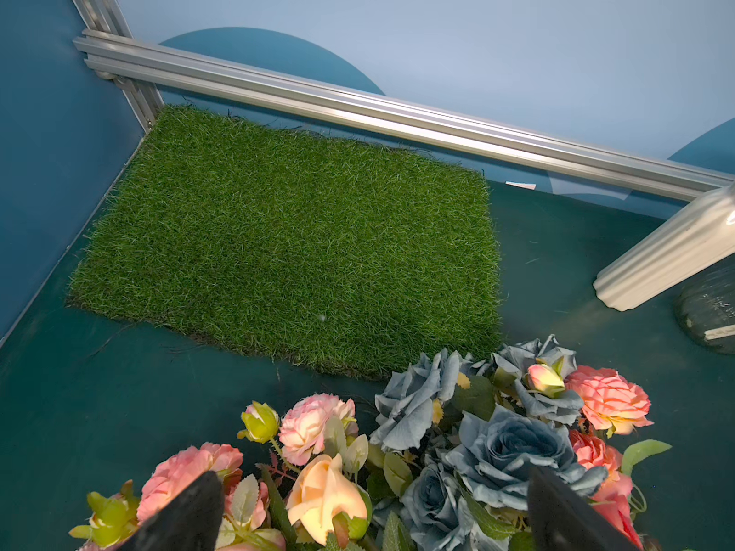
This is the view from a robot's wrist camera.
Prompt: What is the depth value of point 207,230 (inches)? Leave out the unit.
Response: 14.7

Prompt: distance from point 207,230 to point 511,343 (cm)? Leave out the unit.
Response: 37.6

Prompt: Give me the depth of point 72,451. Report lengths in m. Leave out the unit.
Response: 0.266

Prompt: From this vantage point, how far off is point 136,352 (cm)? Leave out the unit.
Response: 31.1

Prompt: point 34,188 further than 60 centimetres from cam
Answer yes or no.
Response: No.

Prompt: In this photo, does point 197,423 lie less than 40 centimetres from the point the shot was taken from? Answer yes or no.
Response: Yes.

